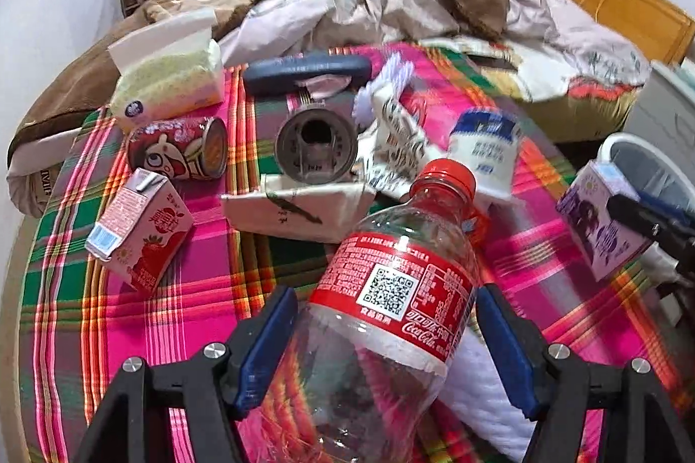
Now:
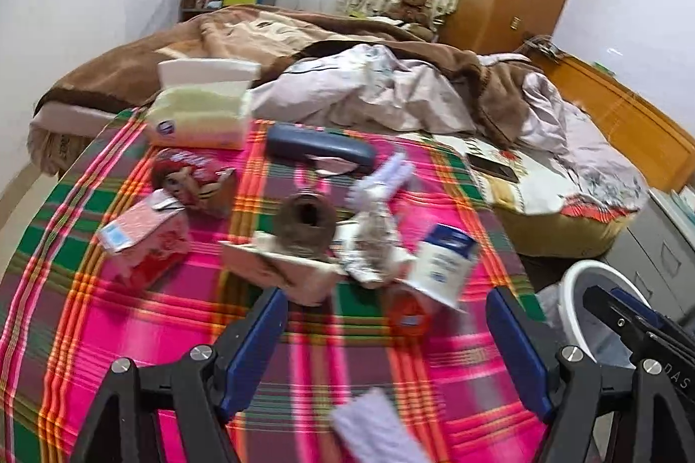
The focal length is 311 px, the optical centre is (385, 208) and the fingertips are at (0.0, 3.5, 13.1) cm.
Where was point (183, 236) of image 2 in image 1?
[180, 211]
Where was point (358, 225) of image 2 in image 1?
[373, 137]
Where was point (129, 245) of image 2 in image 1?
[120, 243]
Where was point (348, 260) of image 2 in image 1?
[374, 178]
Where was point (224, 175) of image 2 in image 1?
[207, 127]
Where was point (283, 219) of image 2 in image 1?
[289, 145]
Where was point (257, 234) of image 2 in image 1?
[261, 178]
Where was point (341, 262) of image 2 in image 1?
[368, 181]
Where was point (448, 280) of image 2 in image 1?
[497, 170]
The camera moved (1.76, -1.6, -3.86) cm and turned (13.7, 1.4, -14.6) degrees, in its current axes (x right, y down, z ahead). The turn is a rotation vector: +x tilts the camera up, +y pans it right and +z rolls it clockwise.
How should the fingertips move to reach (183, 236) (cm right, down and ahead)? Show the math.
In image 1: (180, 211)
Lens distortion: too large to triangulate
Depth by eye: about 21.8 cm
Right of the camera: about -16.8 cm
Down from the camera: about 2.3 cm
Offset = (right, down, depth) - fingertips = (-16.8, 2.3, 21.8) - (0.0, 3.5, 13.1) = (-16.8, -1.2, 8.7) cm
Would the fingertips close on that exact spot? no
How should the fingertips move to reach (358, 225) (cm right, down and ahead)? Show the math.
In image 1: (373, 137)
Lens distortion: small
Corrected for the turn = (373, 137) rotated by (-13.7, -1.4, 14.6) degrees = (374, 210)
Disparity in x = 374 - 358 = 16 px
Pixels from centre = 374 - 385 = -11 px
Depth = (focal length * move right - pixels from centre * move ahead) / disparity = (311 * 1.76 - (-11) * (-3.86)) / 16 = (547.36 - 42.46) / 16 = 504.9 / 16 = 31.6 cm
Right of the camera = (x - centre x) * depth / focal length = (358 - 385) * 31.6 / 311 = -2.7 cm
Down from the camera = (y - centre y) * depth / focal length = (225 - 208) * 31.6 / 311 = 1.7 cm
Offset = (right, down, depth) - fingertips = (-2.7, 1.7, 31.6) - (0.0, 3.5, 13.1) = (-2.7, -1.8, 18.5) cm
Would the fingertips close on that exact spot? no
